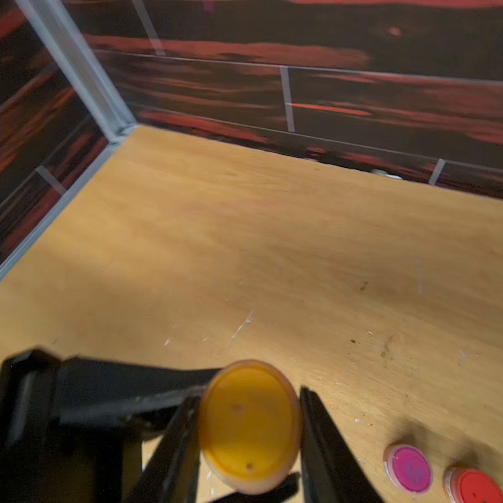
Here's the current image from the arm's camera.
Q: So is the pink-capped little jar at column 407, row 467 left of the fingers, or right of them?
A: Right, I think.
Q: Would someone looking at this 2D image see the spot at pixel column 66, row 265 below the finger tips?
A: No.
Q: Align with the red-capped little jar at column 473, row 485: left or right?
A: It's right for the red-capped little jar at column 473, row 485.
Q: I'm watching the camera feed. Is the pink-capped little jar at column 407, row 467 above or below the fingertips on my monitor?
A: The pink-capped little jar at column 407, row 467 appears below the fingertips in the photo.
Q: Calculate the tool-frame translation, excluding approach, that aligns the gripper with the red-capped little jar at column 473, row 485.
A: It's 187 mm right and 174 mm down in the gripper's frame.
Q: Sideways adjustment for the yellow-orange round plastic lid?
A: Around 2 mm right.
